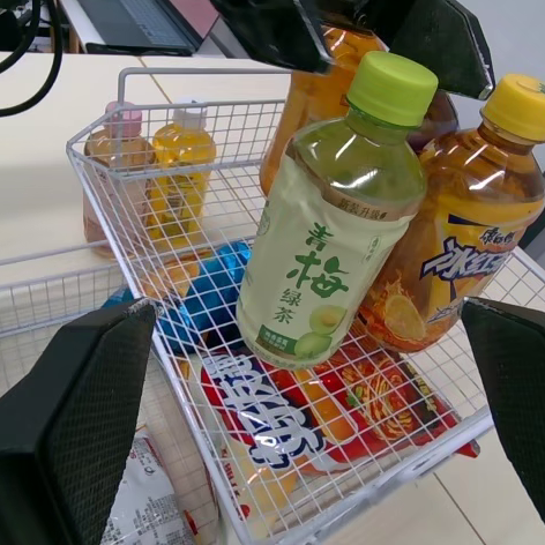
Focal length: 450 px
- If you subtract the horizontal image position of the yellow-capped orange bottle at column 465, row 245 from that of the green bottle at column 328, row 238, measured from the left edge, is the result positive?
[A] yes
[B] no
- [B]
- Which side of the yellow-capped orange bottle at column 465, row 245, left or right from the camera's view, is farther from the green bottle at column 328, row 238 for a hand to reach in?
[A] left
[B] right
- [B]
